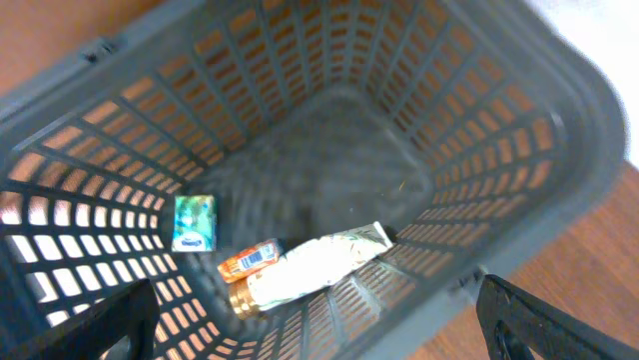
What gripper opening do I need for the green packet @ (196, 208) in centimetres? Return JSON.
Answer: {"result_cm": 5.2}
